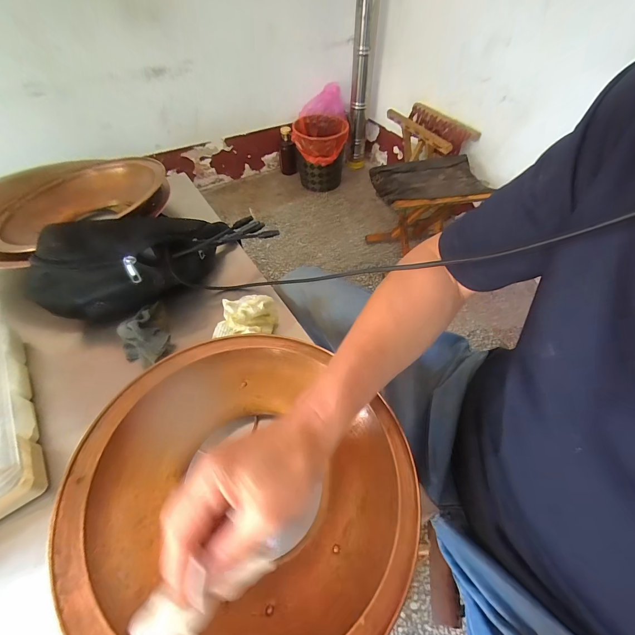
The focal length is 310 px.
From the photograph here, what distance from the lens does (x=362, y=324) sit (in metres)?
0.307

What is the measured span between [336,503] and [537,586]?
18.2cm

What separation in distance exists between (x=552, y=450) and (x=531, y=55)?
115.7 cm

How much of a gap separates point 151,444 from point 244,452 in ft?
0.467

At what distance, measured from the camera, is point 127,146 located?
48.78 inches

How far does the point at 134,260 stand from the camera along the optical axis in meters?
0.405

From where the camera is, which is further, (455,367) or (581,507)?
(455,367)

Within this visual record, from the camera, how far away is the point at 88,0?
2.786 feet

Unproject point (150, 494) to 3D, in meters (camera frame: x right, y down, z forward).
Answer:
(-0.149, 0.158, 0.278)

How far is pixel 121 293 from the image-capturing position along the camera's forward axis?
1.432ft

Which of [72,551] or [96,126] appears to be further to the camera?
[96,126]

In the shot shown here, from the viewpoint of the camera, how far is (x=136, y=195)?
59.9cm

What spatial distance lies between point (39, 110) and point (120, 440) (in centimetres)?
136.0

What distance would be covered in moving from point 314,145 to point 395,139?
0.399m

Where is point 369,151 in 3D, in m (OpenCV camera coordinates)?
(0.264, -0.849, 1.601)

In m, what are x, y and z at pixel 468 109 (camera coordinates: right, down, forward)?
(0.513, -0.706, 1.060)

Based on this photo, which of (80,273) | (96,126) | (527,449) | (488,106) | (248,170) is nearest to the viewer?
(527,449)

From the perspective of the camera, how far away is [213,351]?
13.91 inches

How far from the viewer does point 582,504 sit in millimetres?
234

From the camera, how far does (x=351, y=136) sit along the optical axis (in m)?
1.509

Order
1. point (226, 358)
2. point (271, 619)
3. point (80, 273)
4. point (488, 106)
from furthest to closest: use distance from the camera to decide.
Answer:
point (488, 106)
point (80, 273)
point (226, 358)
point (271, 619)

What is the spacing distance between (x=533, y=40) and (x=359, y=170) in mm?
816

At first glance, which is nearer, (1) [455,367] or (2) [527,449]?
(2) [527,449]
